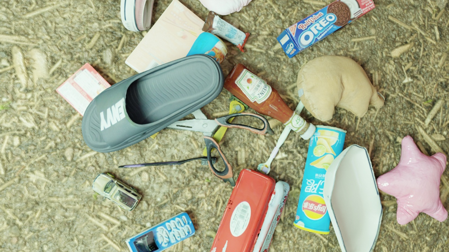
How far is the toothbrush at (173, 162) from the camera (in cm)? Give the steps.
Edge pixels: (120, 165), (216, 160)
Physical size across the line of sight ≈ 18.6 cm
Apparent size = √((216 − 120)² + (165 − 160)²) = 96 px
Focal length ≈ 320 px
Depth = focal length × physical size ÷ apparent size = 320 × 18.6 ÷ 96 = 62.0 cm
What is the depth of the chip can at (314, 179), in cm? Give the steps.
Edge pixels: (329, 126), (310, 231)
Physical size across the line of sight ≈ 22.1 cm
Apparent size = √((329 − 310)² + (231 − 126)²) = 107 px
Depth = focal length × physical size ÷ apparent size = 320 × 22.1 ÷ 107 = 66.1 cm
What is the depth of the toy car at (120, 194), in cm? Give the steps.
Edge pixels: (95, 178), (137, 204)
Physical size across the line of sight ≈ 9.1 cm
Apparent size = √((137 − 95)² + (204 − 178)²) = 49 px
Depth = focal length × physical size ÷ apparent size = 320 × 9.1 ÷ 49 = 59.4 cm
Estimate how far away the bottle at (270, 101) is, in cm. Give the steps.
Edge pixels: (229, 72), (313, 134)
Physical size across the line of sight ≈ 20.7 cm
Apparent size = √((313 − 229)² + (134 − 72)²) = 104 px
Depth = focal length × physical size ÷ apparent size = 320 × 20.7 ÷ 104 = 63.7 cm
